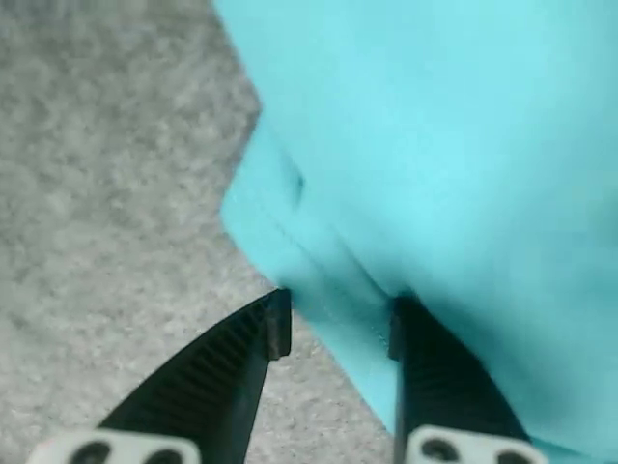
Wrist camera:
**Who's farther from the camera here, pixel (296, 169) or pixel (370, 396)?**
pixel (370, 396)

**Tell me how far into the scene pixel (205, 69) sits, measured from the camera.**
8.6 cm

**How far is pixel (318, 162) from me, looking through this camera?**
9.5 cm

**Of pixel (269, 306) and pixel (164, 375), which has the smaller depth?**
pixel (164, 375)

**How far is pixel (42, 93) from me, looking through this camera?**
9.3 cm

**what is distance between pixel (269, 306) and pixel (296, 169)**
3.7 cm

